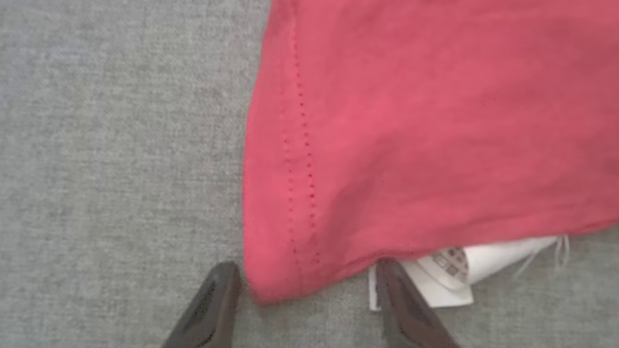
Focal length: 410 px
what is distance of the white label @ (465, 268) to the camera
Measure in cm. Around 10.3 cm.
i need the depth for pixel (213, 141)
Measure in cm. Around 11.2 cm.
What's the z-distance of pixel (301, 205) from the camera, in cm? Around 10.0 cm.
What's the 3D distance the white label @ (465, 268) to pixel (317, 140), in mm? Around 51 mm.
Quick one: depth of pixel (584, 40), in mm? Around 118 mm.
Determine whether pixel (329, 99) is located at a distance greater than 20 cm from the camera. Nope.
